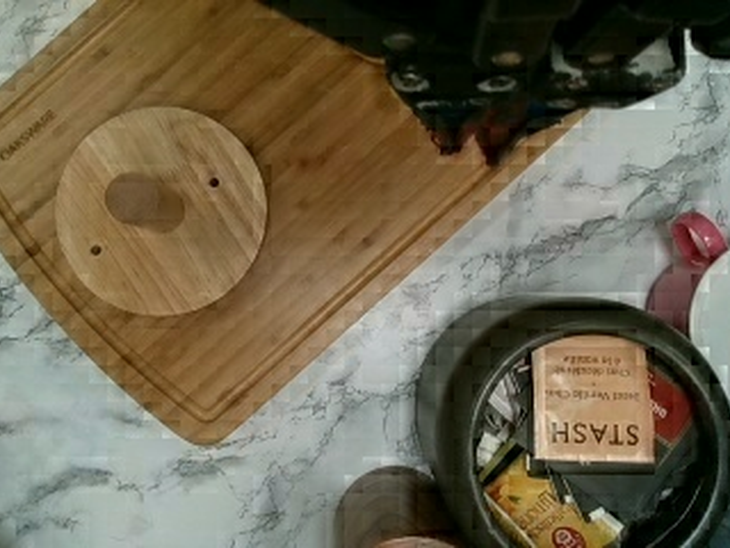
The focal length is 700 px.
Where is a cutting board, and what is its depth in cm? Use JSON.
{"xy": [331, 172], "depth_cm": 50.0}
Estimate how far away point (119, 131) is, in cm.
47.8
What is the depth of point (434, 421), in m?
0.397
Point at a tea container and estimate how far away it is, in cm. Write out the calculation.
Position in the image: (582, 430)
Edge pixels: (594, 336), (594, 462)
Size in pixels = 462 − 336 = 126 px
Real size ≈ 6.7 cm
Depth = focal length × real size / size in pixels = 700 × 6.7 / 126 = 37.2 cm
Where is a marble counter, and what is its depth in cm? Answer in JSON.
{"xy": [1, 377], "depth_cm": 51.5}
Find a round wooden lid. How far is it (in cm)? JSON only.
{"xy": [160, 208], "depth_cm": 41.9}
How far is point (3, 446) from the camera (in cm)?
51.3
